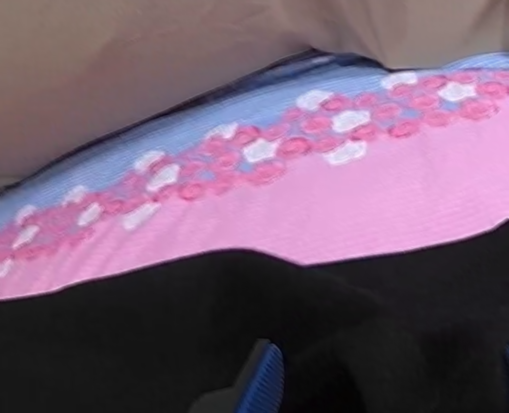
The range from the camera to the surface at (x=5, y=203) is 60 cm.
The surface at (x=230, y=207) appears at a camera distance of 38 cm.
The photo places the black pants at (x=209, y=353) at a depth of 25 cm.
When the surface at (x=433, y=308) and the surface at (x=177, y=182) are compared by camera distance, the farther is the surface at (x=177, y=182).
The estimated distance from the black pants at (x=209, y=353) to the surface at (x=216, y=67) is 34 cm.
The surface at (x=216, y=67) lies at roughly 50 cm from the camera.
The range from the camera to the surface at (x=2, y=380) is 29 cm.
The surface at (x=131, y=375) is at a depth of 26 cm.
